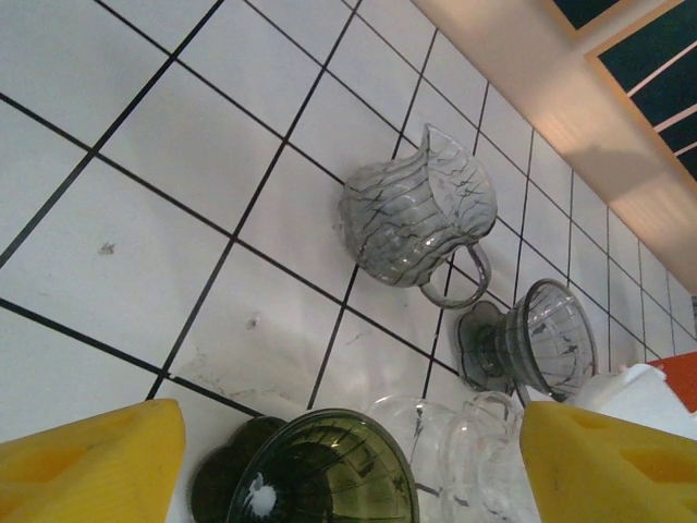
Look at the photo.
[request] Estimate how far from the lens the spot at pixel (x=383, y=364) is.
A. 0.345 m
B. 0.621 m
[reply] A. 0.345 m
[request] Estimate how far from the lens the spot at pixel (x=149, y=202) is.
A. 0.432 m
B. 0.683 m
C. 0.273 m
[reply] C. 0.273 m
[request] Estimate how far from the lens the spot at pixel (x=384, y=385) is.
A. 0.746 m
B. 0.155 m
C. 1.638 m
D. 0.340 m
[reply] D. 0.340 m
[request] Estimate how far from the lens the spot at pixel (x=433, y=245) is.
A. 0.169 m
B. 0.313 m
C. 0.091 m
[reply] B. 0.313 m
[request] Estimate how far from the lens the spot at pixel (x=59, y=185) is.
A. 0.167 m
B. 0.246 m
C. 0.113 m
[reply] B. 0.246 m
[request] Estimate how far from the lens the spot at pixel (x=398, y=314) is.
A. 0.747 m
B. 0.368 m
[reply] B. 0.368 m
